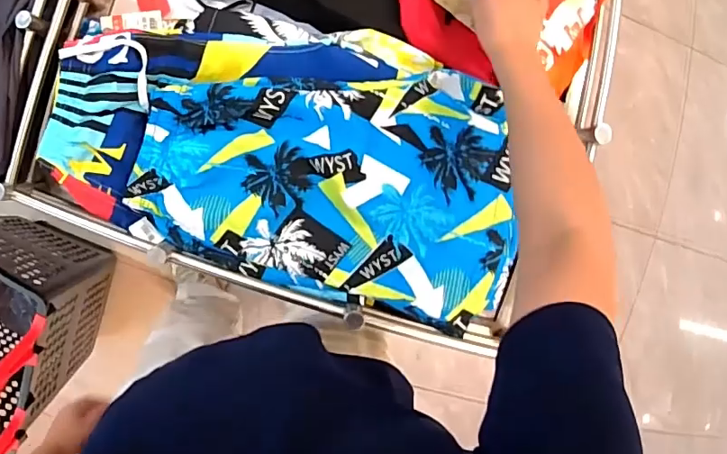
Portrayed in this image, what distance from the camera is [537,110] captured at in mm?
491

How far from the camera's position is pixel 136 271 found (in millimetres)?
1362

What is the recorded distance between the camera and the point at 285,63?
63.7cm

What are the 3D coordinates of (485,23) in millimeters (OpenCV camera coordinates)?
(145, -219, 584)

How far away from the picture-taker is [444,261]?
2.234 ft

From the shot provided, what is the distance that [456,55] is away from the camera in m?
0.694

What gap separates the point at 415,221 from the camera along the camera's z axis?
0.674 metres

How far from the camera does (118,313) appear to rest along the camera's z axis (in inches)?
53.86

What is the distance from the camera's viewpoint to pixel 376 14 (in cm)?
68.6

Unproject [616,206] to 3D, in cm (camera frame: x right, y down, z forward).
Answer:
(76.1, -2.8, 153.4)

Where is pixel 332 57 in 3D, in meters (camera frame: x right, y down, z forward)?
(-0.035, -0.201, 0.642)

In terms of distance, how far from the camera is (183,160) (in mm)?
638
